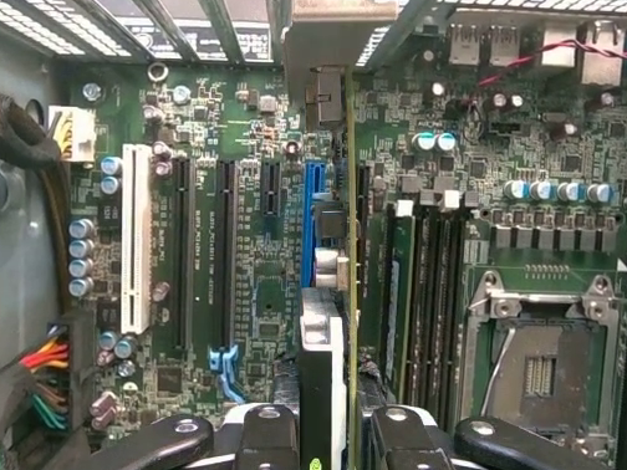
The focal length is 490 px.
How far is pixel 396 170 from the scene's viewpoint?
0.234 meters

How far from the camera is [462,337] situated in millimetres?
243

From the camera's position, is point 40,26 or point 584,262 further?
point 584,262

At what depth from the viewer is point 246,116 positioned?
22.8 cm

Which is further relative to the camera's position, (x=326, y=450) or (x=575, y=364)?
(x=575, y=364)

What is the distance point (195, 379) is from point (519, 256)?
16.9 centimetres

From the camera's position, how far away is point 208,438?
9.6 centimetres

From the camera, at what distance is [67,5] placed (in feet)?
0.491

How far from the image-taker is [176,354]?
23.7 centimetres

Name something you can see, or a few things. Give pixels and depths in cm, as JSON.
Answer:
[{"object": "motherboard", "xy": [250, 291], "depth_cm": 23.6}, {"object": "gpu", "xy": [322, 379], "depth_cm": 12.2}]

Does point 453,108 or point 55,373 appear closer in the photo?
point 55,373

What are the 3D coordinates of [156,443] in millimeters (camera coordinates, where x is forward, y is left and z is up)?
(92, 30, -39)

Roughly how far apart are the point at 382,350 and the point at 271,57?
0.480 ft

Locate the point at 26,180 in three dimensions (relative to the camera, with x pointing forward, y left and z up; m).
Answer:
(0.200, 0.121, 0.023)

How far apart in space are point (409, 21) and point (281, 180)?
9.9 centimetres

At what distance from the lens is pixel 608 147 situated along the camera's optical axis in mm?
238

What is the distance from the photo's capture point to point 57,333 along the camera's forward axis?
20.7cm

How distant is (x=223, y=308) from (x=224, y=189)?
0.057 metres
